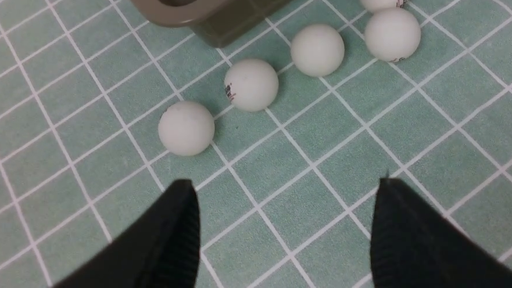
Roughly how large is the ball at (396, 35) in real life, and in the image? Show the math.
Actual size ≈ 4.0 cm
Edges: (364, 35), (421, 35)
Apparent size = 421 - 364 = 57 px
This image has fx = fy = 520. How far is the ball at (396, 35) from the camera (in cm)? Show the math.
Depth = focal length * actual size / apparent size = 520 * 4.0 / 57 = 36.5 cm
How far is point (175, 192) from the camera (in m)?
0.106
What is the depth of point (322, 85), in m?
0.397
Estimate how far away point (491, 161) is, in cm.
34.9
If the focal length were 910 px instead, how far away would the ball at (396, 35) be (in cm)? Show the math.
Depth = focal length * actual size / apparent size = 910 * 4.0 / 57 = 63.9 cm
